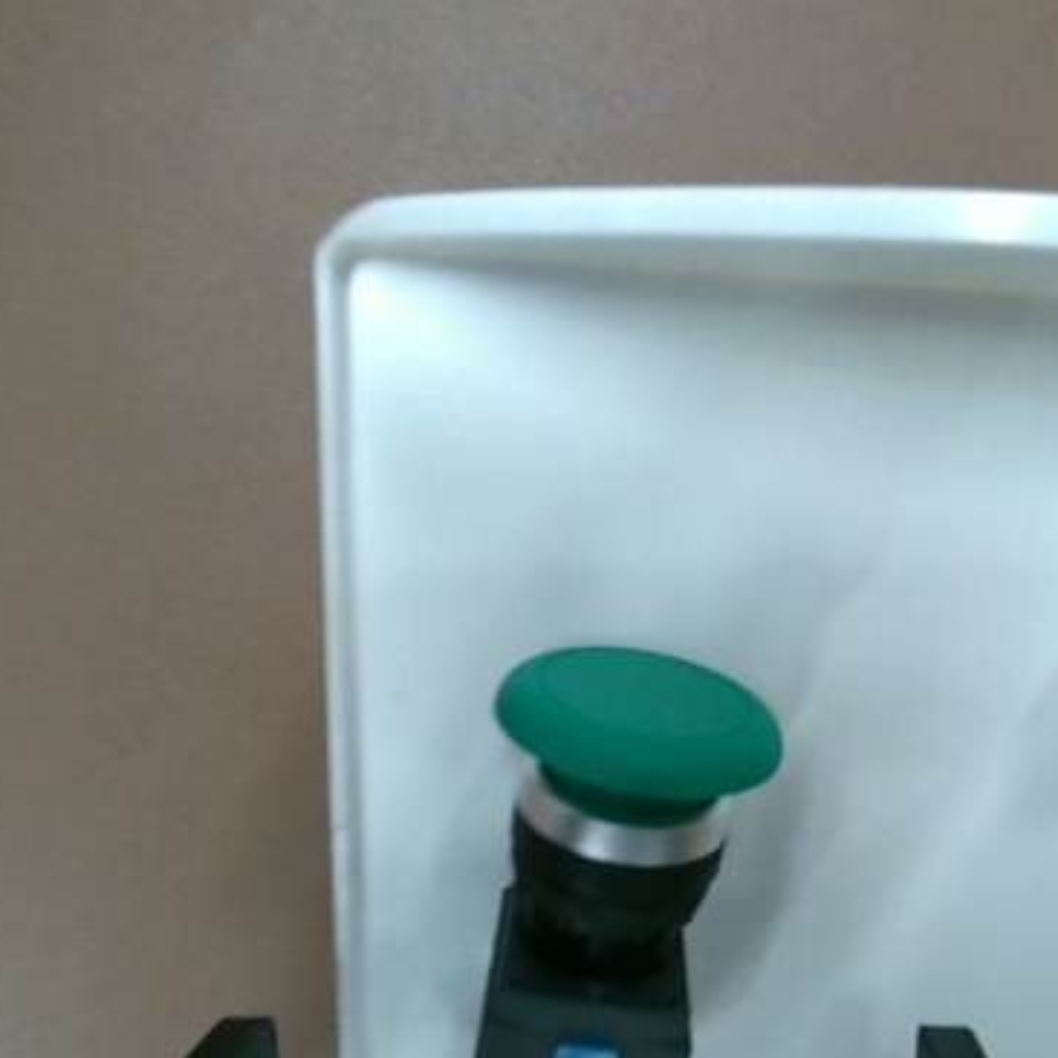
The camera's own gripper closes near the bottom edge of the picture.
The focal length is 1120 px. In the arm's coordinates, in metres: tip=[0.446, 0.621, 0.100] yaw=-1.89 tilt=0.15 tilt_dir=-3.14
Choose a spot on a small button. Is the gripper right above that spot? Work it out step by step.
Small button: pixel (611, 938)
Where the gripper would land: (607, 1056)
Gap right in the picture: about 0.001 m
Gap up in the picture: about 0.025 m
Picture right, in the arm's axes = (cos(yaw), sin(yaw)) = (cos(-1.89), sin(-1.89)) = (-0.314, -0.949)
Picture up, in the arm's axes = (-sin(yaw), cos(yaw)) = (0.949, -0.314)
Move = gap right * picture right + gap up * picture up = 0.001 * (-0.314, -0.949) + 0.025 * (0.949, -0.314) = (0.023, -0.009) m
Goal = tip + move = (0.446, 0.621) + (0.023, -0.009) = (0.469, 0.612) m
Distance to move = sqrt(0.023^2 + (-0.009)^2) = 0.025 m
Lined up (within 0.02 m)? 0.025 >= 0.02, so no
